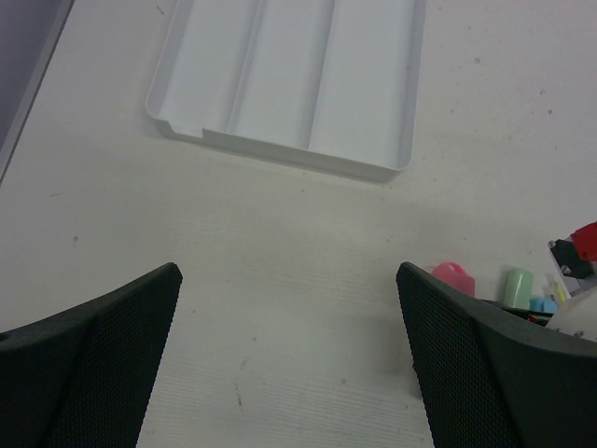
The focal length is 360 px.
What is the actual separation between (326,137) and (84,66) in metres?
0.26

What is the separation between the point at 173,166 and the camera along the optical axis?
36.6 cm

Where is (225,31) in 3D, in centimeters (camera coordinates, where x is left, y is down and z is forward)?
(8.9, -21.9, 40.5)

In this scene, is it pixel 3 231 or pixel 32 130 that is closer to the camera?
pixel 3 231

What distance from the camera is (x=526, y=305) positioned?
0.37 m

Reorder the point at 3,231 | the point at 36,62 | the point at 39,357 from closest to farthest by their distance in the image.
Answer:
the point at 39,357
the point at 3,231
the point at 36,62

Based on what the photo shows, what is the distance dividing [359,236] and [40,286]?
303 mm

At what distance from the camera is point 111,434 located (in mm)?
98

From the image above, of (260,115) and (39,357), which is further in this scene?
(260,115)

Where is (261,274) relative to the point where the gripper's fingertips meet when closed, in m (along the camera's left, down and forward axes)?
(0.033, 0.022, 0.205)

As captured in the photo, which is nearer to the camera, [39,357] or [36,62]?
[39,357]

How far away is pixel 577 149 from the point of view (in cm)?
43.2

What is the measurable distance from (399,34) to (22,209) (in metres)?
0.45

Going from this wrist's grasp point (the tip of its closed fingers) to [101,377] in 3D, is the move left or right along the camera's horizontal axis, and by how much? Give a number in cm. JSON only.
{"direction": "left", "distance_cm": 4.4}

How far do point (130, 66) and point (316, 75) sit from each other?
201 mm

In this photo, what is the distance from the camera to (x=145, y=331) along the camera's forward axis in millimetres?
119

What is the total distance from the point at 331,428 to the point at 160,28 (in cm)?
44.9

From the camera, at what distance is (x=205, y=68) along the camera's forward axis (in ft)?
1.28

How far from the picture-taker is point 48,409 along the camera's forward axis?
0.07m

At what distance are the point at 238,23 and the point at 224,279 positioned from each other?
28.7 cm

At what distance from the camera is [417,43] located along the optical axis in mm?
431

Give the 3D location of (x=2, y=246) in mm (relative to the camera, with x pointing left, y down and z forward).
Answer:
(277, 18, 329)

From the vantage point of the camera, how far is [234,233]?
0.36 meters

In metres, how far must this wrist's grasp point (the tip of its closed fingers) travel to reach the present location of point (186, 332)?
0.22

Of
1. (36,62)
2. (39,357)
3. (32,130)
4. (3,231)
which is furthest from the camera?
(36,62)

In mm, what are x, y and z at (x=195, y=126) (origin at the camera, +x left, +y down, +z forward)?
(113, -104, 375)

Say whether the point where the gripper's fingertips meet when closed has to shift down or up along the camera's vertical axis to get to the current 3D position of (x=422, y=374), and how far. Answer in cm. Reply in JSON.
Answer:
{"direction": "down", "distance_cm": 2.5}
